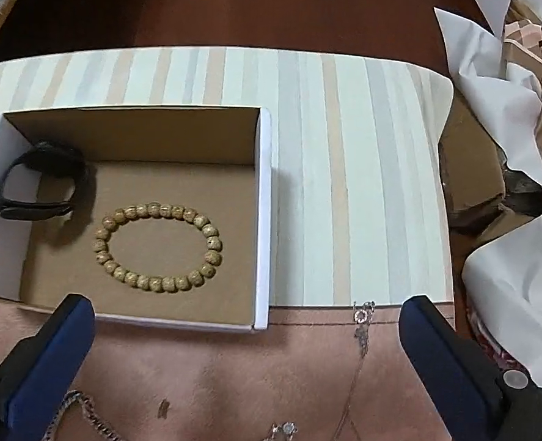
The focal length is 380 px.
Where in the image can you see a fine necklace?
[350,394]

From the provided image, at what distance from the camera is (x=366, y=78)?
304 millimetres

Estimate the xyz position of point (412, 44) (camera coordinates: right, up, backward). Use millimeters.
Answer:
(399, 475, -905)

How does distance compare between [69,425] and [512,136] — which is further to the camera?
[512,136]

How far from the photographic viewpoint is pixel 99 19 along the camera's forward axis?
2.851 ft

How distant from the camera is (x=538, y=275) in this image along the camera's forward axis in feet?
1.777

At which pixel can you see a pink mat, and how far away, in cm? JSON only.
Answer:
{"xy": [188, 388], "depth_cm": 22.2}

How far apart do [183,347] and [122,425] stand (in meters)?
0.071

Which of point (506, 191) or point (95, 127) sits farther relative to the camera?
point (506, 191)

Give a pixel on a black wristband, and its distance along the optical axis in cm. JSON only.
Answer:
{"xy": [38, 185], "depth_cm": 25.1}

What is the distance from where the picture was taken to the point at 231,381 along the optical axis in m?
0.226

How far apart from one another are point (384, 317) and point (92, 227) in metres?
0.213

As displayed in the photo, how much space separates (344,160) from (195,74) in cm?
14.2

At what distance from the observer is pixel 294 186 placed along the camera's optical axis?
0.269 m

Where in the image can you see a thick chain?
(87,437)

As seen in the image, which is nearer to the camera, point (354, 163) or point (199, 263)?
point (199, 263)

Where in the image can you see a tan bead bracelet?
[157,248]

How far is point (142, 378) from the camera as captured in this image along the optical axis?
8.72 inches

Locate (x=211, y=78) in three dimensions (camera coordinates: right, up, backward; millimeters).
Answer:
(-48, 117, -293)

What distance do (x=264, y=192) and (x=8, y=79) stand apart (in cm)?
29.7

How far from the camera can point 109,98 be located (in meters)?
0.283

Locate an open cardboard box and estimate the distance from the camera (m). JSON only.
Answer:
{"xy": [264, 217], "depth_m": 0.184}

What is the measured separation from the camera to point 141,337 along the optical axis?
0.753 ft
